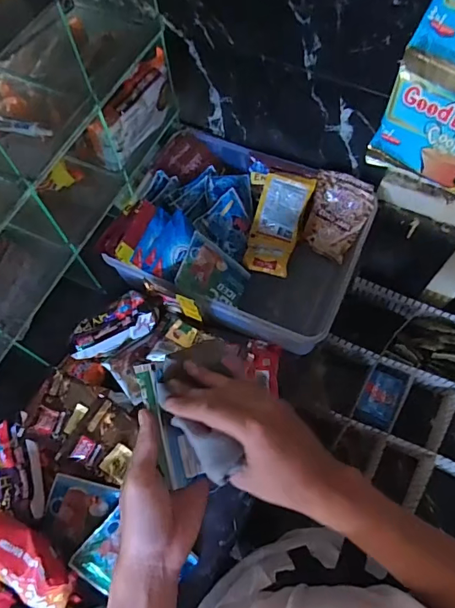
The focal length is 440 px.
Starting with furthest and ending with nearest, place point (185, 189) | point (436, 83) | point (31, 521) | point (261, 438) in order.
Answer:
1. point (185, 189)
2. point (31, 521)
3. point (261, 438)
4. point (436, 83)

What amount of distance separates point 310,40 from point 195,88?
8.89 inches

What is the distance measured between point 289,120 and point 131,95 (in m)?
0.214

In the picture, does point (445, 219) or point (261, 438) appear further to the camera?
point (445, 219)

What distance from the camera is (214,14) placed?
1.770 ft

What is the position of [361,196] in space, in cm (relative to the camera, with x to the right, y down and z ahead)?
(18.4, -14.8, 60.4)

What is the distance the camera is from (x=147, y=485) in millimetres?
372

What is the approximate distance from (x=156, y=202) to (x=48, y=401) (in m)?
0.306

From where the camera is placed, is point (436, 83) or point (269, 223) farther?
point (269, 223)

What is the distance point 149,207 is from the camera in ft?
1.935

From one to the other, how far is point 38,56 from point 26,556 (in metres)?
0.588

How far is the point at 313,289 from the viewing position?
2.146ft

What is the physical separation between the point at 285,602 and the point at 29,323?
0.484 meters

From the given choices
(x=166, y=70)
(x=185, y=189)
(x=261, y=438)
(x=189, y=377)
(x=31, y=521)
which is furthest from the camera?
(x=185, y=189)

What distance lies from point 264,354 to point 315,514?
0.239 metres

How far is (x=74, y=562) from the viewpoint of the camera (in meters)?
0.461

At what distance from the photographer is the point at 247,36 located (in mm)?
540

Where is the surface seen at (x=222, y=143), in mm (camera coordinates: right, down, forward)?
(-8, -247, 677)

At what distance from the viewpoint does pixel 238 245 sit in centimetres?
66.7

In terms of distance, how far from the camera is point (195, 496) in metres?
0.409

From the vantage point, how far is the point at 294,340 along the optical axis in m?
0.552

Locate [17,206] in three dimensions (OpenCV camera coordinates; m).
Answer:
(-0.209, -0.098, 0.438)

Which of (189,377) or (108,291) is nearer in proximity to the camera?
(189,377)
